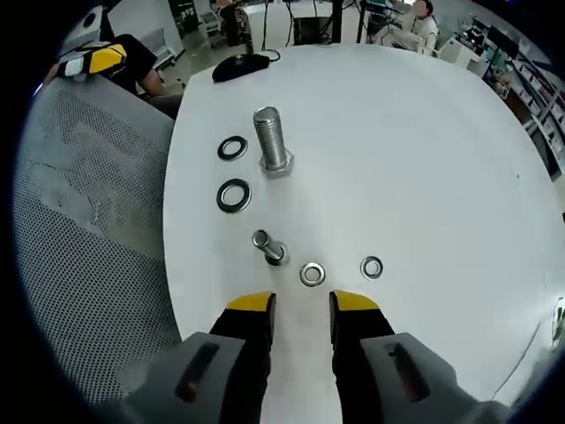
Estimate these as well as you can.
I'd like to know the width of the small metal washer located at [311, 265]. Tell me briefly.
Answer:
Looks like 1.9 cm.
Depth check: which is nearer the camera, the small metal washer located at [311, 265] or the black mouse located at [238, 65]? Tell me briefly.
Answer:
I'd say the small metal washer.
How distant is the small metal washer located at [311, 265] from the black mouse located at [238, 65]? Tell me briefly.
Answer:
Best guess: 34.1 cm.
